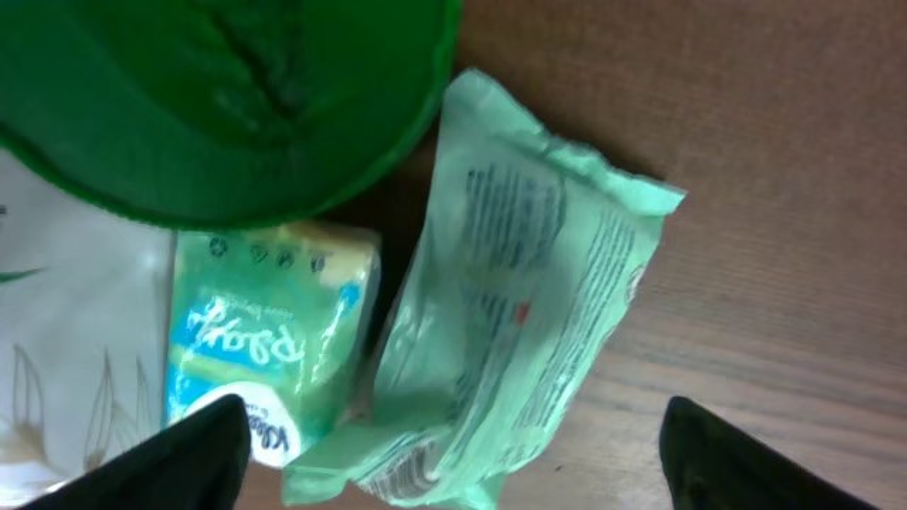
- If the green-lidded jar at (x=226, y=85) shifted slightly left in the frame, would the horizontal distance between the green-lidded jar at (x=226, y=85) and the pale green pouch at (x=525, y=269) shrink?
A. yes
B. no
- B. no
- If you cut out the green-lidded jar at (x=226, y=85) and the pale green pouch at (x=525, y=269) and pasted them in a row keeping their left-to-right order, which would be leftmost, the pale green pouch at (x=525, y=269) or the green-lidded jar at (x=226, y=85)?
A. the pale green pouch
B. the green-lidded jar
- B. the green-lidded jar
